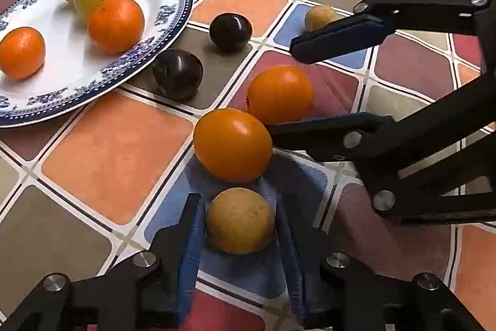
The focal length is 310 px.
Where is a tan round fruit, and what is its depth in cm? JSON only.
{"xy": [239, 219], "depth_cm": 11.0}
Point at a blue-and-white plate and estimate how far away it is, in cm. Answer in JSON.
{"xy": [77, 72], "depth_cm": 18.7}
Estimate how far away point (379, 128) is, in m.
0.10
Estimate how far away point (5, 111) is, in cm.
15.3
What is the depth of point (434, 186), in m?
0.08
